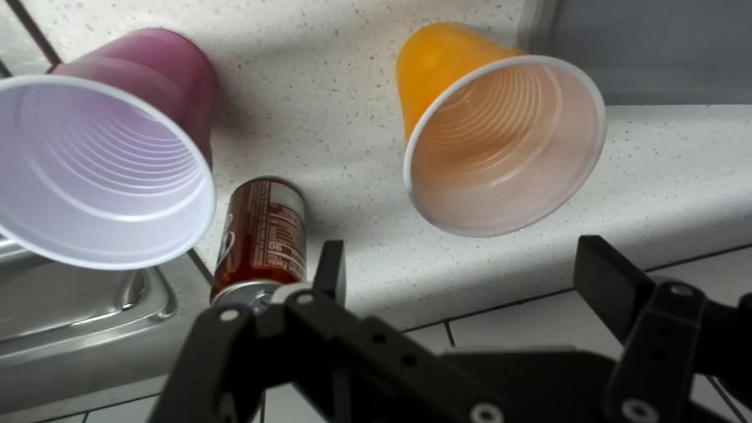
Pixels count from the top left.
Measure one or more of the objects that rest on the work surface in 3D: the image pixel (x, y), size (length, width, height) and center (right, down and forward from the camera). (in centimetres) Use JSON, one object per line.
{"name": "orange plastic cup", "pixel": [499, 138], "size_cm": [9.3, 8.7, 12.2], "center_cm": [4.9, -5.9, 23.5]}

